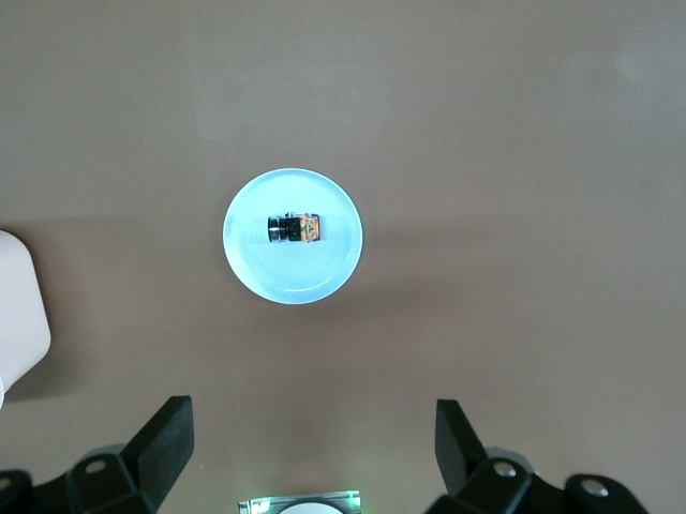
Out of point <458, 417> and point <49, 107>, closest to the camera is point <458, 417>.
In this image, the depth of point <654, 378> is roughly 66 cm.
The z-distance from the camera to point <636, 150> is 57 cm.
